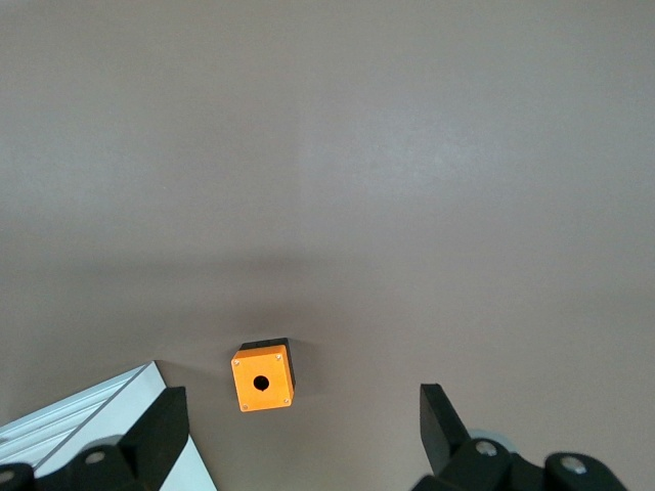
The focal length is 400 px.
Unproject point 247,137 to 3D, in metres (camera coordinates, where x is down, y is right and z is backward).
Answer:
(-0.157, -0.119, -0.568)

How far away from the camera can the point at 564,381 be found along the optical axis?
0.597 metres

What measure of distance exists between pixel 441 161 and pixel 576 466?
20.12 inches

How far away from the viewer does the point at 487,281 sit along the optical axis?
22.91 inches

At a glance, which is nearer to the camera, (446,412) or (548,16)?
(446,412)

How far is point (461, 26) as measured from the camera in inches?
21.23

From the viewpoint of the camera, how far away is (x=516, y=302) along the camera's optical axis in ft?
1.916

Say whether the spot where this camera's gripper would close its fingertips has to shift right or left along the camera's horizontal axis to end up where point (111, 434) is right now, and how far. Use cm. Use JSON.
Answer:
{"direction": "left", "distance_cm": 24.8}

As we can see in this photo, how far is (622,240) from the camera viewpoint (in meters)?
0.568

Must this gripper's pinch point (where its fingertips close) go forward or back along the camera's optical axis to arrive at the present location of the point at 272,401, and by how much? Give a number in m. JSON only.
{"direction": "forward", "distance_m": 0.386}

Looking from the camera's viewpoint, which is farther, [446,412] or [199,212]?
[199,212]

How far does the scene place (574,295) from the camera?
58.0 cm

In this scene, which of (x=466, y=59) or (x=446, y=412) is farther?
(x=466, y=59)

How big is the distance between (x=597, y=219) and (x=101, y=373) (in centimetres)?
78.4

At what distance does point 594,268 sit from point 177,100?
65.1cm

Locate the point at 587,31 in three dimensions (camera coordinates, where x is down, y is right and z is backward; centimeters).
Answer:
(-29.4, 35.2, -53.5)

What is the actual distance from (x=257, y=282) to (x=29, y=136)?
39.8 cm

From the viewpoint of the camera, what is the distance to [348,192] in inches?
22.54

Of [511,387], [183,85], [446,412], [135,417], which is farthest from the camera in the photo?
[511,387]

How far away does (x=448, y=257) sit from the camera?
1.901 feet

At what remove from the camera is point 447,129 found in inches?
21.93

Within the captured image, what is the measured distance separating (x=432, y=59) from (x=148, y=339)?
0.587 m

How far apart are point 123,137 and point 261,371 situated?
1.286ft

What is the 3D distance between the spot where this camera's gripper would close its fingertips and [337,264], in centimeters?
42.4

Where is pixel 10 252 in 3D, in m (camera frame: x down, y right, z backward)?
(0.008, -0.487, -0.599)

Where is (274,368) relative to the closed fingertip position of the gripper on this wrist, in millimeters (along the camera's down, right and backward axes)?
(108, -65, -380)

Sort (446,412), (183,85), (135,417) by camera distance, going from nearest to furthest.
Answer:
1. (446,412)
2. (135,417)
3. (183,85)
